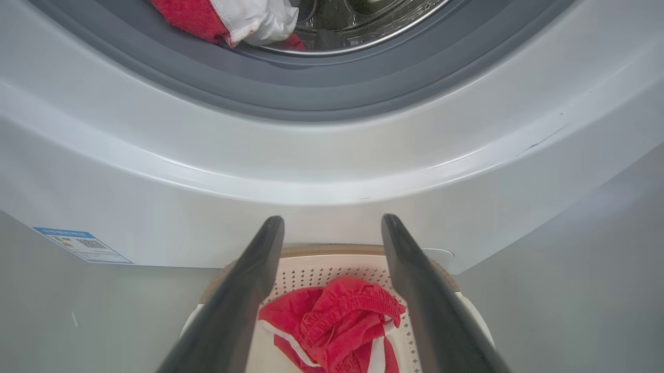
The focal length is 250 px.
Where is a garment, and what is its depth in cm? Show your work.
Position in the image: (224, 21)
Edges: (171, 24), (295, 24)
Apparent size = 295 - 171 = 124 px
Actual size: about 9.3 cm
Depth = focal length * actual size / apparent size = 250 * 9.3 / 124 = 18.8 cm
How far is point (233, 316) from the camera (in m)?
0.06
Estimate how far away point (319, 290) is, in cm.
37.7
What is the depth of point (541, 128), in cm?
18.3
